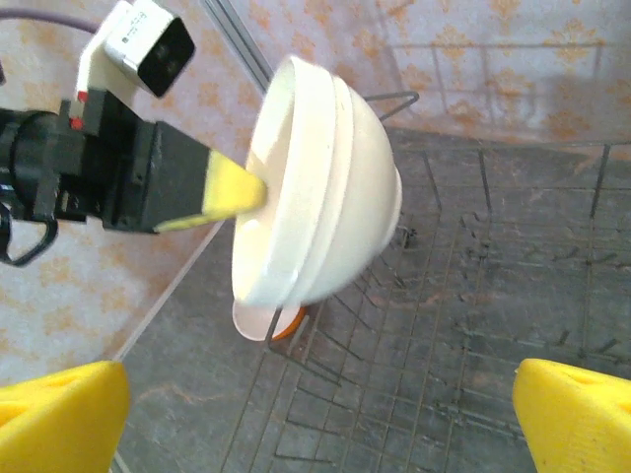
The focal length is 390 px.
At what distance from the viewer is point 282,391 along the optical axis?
531mm

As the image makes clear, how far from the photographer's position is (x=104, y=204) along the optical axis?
0.689 ft

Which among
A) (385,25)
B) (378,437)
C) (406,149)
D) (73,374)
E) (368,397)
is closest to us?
(73,374)

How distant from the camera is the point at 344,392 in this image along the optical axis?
0.49m

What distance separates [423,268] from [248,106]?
53.4 cm

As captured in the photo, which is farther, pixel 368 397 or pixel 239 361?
pixel 239 361

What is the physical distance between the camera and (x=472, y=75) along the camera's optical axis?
53.8 cm

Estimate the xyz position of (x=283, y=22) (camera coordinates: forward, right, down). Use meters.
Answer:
(0.673, -0.063, -0.371)

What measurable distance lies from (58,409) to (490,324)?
0.47 metres

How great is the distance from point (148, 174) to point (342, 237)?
12.7 cm

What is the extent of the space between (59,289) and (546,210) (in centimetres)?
78.3

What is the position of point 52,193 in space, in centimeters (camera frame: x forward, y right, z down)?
(18.0, -12.6, -1.9)

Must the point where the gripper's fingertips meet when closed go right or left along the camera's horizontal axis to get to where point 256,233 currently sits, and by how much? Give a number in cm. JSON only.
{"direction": "left", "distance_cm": 3.6}

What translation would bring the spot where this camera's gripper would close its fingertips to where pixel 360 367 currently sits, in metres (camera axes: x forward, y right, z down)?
(0.410, 0.053, 0.140)

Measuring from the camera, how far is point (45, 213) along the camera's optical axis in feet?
0.59

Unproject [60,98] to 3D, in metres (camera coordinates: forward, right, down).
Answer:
(0.586, -0.397, -0.208)

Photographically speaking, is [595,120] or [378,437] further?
[595,120]

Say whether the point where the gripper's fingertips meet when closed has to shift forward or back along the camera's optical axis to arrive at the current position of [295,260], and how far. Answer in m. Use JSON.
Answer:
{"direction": "forward", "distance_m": 0.045}

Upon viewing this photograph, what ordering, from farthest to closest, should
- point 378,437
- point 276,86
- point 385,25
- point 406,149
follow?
point 406,149, point 385,25, point 378,437, point 276,86

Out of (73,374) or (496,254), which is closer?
(73,374)

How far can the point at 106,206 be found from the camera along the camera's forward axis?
209 millimetres

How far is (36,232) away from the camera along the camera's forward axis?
0.61m

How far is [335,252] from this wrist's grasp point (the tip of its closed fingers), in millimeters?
59

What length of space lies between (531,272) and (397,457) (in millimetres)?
272

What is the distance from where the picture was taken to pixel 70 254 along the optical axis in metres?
0.66

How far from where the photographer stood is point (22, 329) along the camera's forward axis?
0.64 m
